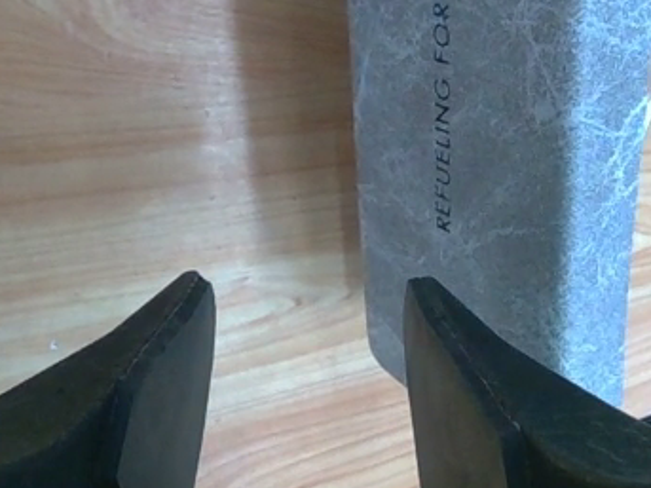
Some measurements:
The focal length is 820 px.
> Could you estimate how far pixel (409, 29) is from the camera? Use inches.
It's roughly 6.1 in from the lens.
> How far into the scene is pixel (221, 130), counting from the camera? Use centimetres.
Somewhere near 19.2 cm.
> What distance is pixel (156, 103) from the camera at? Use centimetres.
The camera is 18.3 cm from pixel (156, 103).
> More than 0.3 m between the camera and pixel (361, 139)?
Nope.
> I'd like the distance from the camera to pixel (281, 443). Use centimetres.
The depth is 23.6 cm.
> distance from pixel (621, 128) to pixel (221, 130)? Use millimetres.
Best guess: 94 mm.
